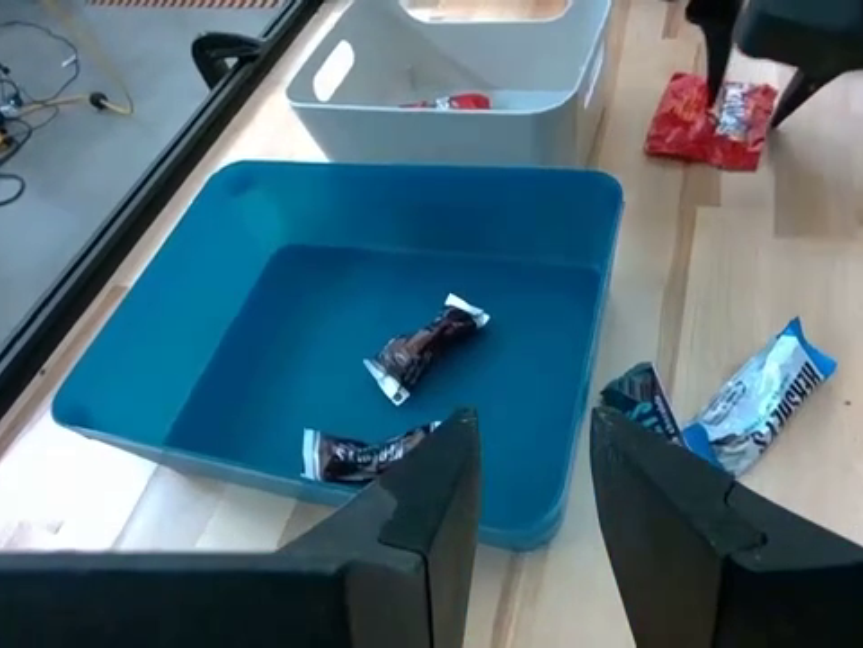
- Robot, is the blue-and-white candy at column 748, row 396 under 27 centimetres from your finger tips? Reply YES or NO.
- YES
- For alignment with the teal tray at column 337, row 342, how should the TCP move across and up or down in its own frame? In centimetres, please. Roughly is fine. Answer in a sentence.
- The in-plane displacement from the gripper axis to the teal tray at column 337, row 342 amounts to 10 centimetres to the left and 7 centimetres down.
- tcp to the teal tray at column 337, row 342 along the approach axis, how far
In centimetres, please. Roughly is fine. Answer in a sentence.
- Along the tool axis, the teal tray at column 337, row 342 sits beyond the tool tip by 23 centimetres.
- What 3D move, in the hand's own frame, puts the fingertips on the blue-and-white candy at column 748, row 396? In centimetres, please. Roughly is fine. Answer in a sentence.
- The fingertips will meet the blue-and-white candy at column 748, row 396 after a gripper-frame move of 11 centimetres to the right, 7 centimetres down and 15 centimetres forward.
